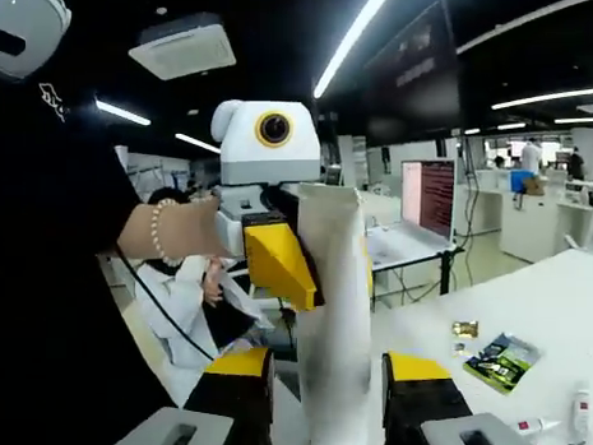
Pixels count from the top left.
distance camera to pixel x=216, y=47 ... 229.2cm
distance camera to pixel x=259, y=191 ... 19.5cm
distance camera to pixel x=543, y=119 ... 368.6cm
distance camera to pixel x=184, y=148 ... 595.1cm
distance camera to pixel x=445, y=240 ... 67.3cm
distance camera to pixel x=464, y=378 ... 35.1cm
